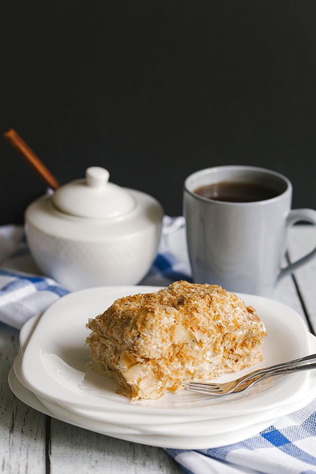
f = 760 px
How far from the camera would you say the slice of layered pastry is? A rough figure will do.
~487 mm.
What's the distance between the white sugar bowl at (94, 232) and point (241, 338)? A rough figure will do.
~163 mm.
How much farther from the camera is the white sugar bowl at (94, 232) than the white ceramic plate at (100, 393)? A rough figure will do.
~123 mm.
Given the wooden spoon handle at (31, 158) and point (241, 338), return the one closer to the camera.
Point (241, 338).
